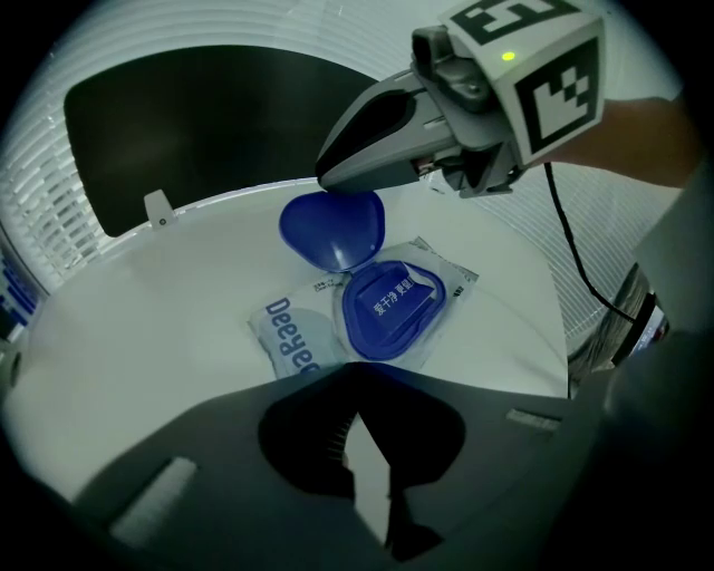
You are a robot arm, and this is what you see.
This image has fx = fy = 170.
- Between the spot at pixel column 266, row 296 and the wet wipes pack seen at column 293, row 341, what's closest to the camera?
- the wet wipes pack seen at column 293, row 341
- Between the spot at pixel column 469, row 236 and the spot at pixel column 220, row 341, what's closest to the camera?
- the spot at pixel column 220, row 341
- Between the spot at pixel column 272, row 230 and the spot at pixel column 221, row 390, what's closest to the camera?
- the spot at pixel column 221, row 390
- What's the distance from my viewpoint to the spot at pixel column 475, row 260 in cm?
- 24.7 centimetres
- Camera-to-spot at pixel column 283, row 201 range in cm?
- 25.4 centimetres
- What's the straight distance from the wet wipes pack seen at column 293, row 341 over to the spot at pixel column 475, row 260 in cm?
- 28.9 centimetres
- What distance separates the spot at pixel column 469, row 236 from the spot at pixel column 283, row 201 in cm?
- 36.2 centimetres
